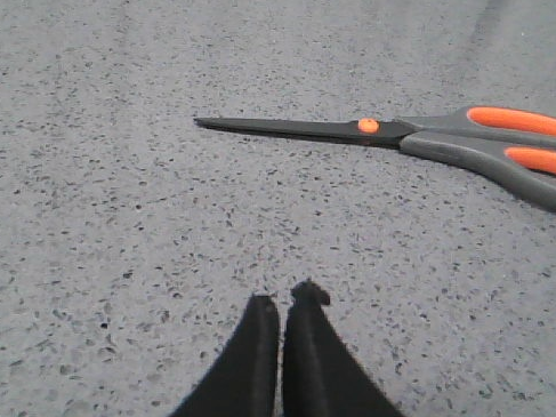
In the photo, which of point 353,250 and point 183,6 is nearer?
point 353,250

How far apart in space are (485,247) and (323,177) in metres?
0.070

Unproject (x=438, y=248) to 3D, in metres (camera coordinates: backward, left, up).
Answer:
(-0.214, -0.061, -0.015)

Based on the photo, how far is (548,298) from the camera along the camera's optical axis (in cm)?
20.2

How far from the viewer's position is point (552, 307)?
0.199 metres

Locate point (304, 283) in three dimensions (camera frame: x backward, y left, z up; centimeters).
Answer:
(-18.4, -0.9, -2.4)

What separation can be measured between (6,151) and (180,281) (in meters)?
0.092

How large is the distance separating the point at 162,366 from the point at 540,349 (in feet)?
0.388

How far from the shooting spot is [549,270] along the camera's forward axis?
0.215 metres

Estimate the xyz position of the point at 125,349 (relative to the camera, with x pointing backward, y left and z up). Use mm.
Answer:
(-158, 42, -38)

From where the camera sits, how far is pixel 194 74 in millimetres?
292

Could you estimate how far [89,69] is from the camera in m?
0.277

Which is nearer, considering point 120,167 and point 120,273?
point 120,273

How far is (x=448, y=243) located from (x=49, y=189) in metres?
0.149

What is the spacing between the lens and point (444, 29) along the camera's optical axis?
41.8 cm

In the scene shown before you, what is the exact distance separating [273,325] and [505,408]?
99 mm

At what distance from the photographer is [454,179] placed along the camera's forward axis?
25.6cm

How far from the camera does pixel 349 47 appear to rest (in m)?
0.358

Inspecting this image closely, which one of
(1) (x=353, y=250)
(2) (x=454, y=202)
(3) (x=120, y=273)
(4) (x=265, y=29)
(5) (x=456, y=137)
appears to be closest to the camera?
(3) (x=120, y=273)

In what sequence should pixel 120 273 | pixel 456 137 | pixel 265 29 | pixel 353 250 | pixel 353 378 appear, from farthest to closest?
1. pixel 265 29
2. pixel 456 137
3. pixel 353 250
4. pixel 120 273
5. pixel 353 378

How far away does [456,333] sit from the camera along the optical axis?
0.598ft

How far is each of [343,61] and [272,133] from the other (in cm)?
10.4

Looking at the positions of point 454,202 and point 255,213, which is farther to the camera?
point 454,202
